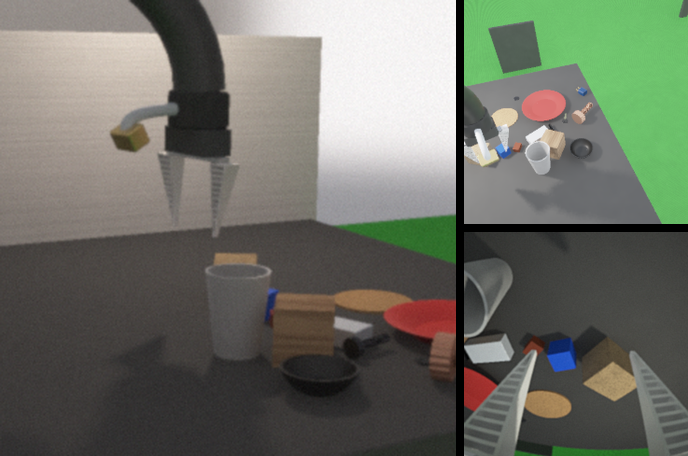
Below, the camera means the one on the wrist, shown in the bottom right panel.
- the box near (608,370) to the cup near (465,296) straight line: 197mm
- farthest of the block near (562,354) and the cup near (465,296): the block
- the coaster near (547,403) depth value: 355mm
- sensor-to-box near (608,370) distance: 220mm
- Euclidean the coaster near (547,403)–the block near (562,354): 167mm
- more distant: pixel (611,337) or pixel (622,267): pixel (611,337)
- lens-to-pixel (633,385) distance: 239mm
- depth at pixel (528,275): 205mm
